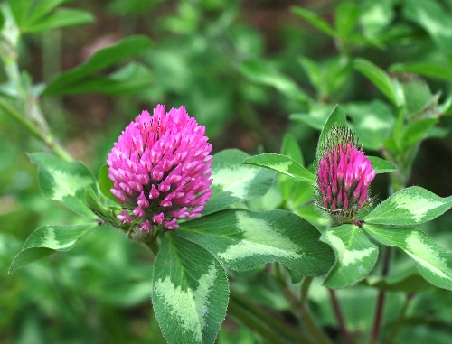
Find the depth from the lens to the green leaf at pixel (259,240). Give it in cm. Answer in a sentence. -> Judging by eye, the green leaf at pixel (259,240) is 17.2cm from the camera.
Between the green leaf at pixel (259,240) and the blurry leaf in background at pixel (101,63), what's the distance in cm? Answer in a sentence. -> Between the green leaf at pixel (259,240) and the blurry leaf in background at pixel (101,63), the distance is 8.2cm.
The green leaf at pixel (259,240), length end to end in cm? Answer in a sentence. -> The estimated length of the green leaf at pixel (259,240) is 3.1cm.
